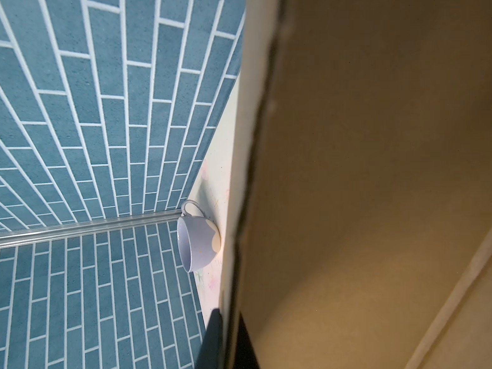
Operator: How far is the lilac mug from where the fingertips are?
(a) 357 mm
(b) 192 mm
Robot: a
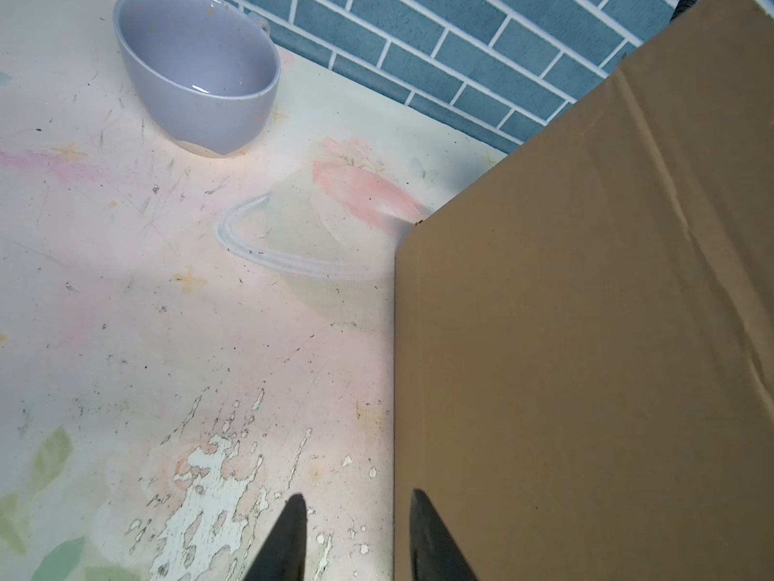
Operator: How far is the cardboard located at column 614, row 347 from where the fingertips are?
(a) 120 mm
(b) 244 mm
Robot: a
